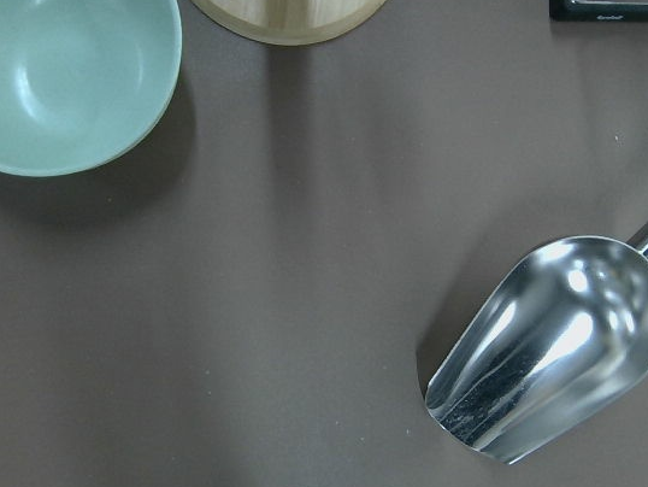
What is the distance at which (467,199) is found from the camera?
343 millimetres

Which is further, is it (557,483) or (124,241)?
(557,483)

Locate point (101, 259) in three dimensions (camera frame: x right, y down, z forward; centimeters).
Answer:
(-12.9, 0.9, 32.4)

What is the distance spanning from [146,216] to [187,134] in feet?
0.176

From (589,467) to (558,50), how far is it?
264 millimetres

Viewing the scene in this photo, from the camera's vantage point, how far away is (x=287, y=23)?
32.5 centimetres

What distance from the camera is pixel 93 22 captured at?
31.7cm

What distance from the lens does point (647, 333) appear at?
0.312m

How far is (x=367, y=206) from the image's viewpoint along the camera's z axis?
0.338 meters

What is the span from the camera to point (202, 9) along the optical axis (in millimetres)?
327

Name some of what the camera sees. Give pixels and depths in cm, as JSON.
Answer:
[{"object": "metal scoop", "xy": [557, 348], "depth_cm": 32.5}, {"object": "green bowl", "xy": [49, 59], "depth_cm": 31.5}]

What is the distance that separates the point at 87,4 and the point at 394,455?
12.53 inches

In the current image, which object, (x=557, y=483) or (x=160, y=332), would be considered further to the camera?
(x=557, y=483)

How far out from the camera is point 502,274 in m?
0.345

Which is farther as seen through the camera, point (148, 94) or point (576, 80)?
point (576, 80)

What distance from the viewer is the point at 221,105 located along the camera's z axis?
330mm

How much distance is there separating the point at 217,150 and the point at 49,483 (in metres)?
0.217

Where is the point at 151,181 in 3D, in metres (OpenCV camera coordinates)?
(-0.101, -0.036, 0.326)
